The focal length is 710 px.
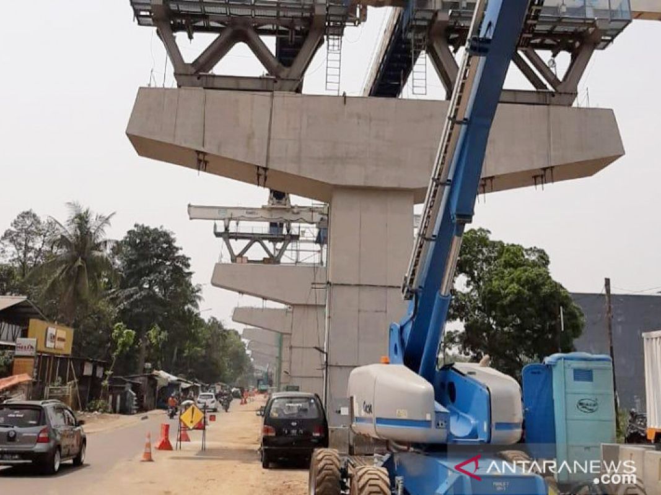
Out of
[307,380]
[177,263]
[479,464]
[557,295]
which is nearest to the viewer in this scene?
[479,464]

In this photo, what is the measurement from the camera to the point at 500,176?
17.9m

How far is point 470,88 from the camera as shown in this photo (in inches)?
371

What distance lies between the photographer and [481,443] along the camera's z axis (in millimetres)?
8350

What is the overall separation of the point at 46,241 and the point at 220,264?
24.9 m

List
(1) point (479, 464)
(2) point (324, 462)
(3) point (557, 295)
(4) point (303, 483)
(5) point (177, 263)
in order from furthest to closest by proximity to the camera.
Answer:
1. (5) point (177, 263)
2. (3) point (557, 295)
3. (4) point (303, 483)
4. (2) point (324, 462)
5. (1) point (479, 464)

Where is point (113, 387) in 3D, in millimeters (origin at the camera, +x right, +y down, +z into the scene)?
(-15315, 9839, 49948)

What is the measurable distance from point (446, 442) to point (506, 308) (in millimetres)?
28531

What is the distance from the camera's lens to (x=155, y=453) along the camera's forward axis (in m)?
21.2

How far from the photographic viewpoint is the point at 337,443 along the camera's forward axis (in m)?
17.7

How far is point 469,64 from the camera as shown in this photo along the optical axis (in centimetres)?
937

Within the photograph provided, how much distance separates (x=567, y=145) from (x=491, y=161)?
199 centimetres

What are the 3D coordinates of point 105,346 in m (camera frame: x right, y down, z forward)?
(-20.83, 9.13, 65.51)

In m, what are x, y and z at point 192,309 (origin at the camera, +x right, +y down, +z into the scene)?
(-14.52, 6.57, 74.96)

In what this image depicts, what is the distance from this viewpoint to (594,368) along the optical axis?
12.3 m

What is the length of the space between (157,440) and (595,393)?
19173 mm

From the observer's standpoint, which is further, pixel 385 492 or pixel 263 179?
pixel 263 179

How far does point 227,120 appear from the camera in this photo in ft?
57.5

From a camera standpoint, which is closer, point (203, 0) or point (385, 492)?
point (385, 492)

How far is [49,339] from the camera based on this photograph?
120ft

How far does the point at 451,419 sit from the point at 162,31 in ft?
46.7

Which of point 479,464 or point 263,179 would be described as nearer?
point 479,464

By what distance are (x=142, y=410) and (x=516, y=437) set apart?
166ft
